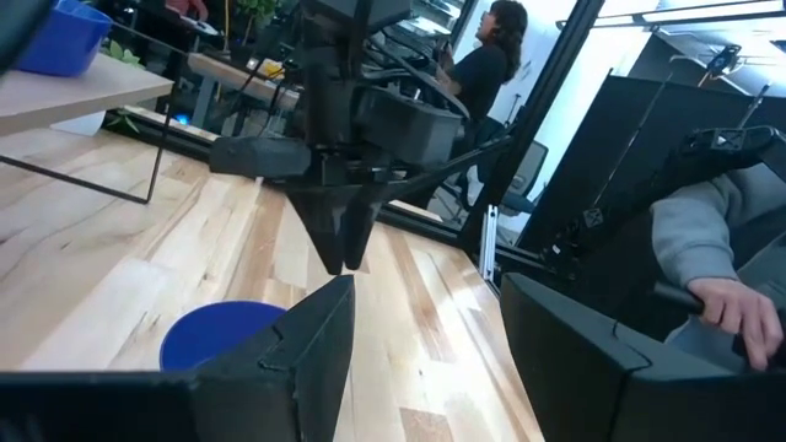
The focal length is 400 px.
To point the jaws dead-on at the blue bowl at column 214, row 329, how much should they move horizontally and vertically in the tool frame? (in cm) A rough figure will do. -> The gripper should go 15 cm to the left and 12 cm down.
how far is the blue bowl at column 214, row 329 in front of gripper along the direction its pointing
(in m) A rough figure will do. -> About 0.16 m.
